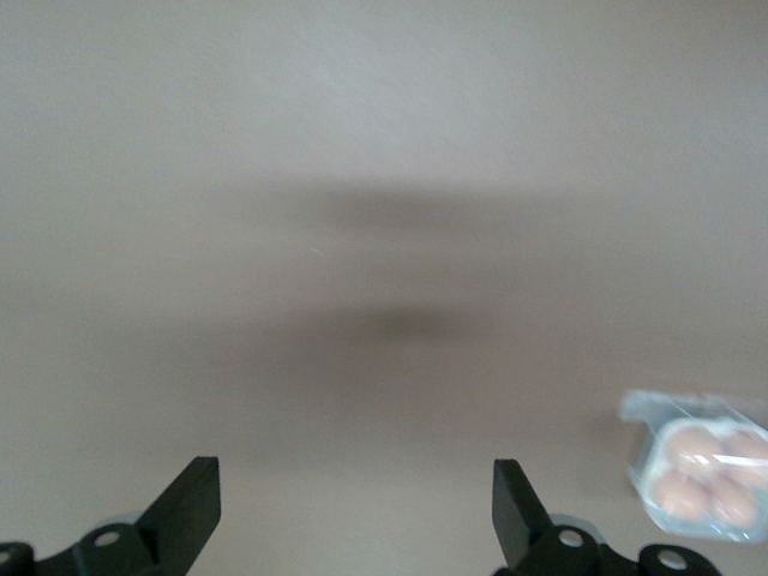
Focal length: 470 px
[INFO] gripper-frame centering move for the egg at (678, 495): right 26.9 cm and down 13.9 cm
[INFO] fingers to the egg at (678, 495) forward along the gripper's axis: 23.5 cm
